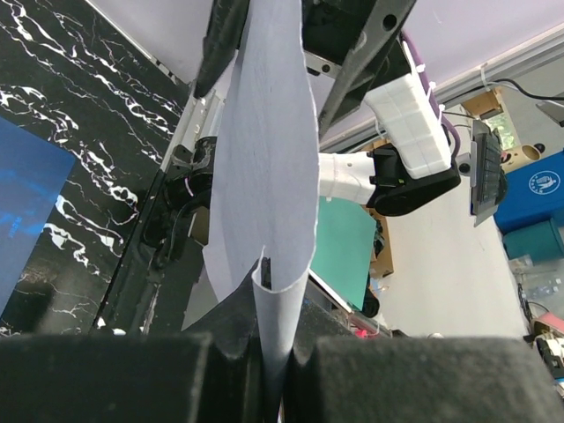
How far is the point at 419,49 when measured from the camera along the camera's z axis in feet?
2.228

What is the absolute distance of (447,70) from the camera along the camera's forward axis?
0.706 metres

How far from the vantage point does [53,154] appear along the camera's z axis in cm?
47.9

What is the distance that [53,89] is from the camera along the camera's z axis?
0.509 m

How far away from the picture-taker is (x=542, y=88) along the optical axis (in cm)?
66.9

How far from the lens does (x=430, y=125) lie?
43.4 cm

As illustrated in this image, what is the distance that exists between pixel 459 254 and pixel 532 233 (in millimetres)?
538

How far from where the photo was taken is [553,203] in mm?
2200

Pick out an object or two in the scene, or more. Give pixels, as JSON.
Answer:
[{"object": "paper", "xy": [268, 159]}]

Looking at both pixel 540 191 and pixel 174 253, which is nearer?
pixel 174 253

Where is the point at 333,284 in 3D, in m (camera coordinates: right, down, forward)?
(0.112, 0.158, 0.828)

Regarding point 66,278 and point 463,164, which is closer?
point 66,278

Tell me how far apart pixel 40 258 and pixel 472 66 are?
0.748 metres

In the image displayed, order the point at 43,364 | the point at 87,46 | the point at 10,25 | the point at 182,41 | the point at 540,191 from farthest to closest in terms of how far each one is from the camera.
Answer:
the point at 540,191 > the point at 182,41 > the point at 87,46 > the point at 10,25 > the point at 43,364

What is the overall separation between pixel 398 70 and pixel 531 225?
2422mm

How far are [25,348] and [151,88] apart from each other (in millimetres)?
694

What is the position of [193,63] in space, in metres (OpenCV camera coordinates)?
(-0.173, -0.289, 0.740)

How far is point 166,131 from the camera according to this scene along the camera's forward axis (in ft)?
2.146
